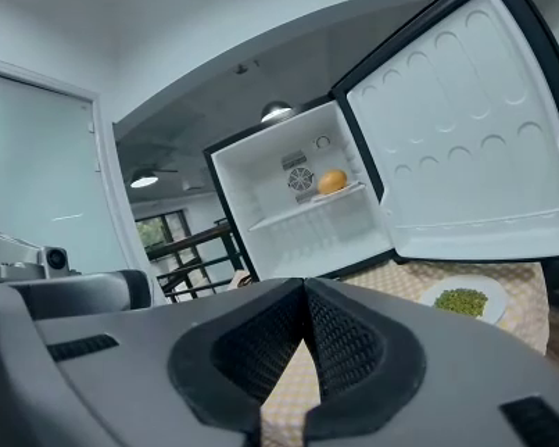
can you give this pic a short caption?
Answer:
a gripper faces a small fridge with a plate of green bits sitting nearby.
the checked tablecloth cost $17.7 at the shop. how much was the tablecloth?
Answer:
it cost $17.7.
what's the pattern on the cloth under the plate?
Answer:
it has a pale yellow and white checked pattern.
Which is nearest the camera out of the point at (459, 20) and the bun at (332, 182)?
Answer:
the point at (459, 20)
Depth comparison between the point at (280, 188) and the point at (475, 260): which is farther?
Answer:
the point at (280, 188)
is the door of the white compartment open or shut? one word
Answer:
open
